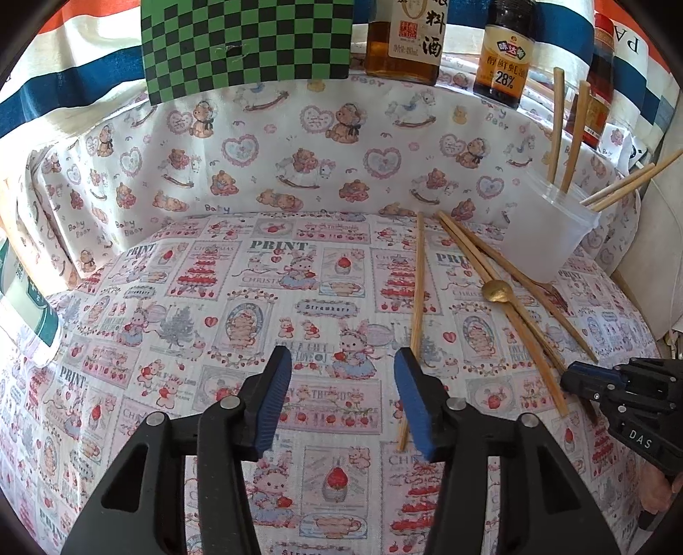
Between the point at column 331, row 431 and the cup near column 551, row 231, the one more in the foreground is the point at column 331, row 431.
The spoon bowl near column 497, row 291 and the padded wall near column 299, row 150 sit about 0.22 m from each other.
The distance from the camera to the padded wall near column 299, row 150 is 0.21 m.
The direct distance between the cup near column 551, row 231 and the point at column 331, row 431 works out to 0.25 m.
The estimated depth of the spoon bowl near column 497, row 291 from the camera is 0.20 m.
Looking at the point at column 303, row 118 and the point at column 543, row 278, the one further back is the point at column 543, row 278.
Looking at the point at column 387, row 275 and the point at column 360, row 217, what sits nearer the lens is the point at column 387, row 275.
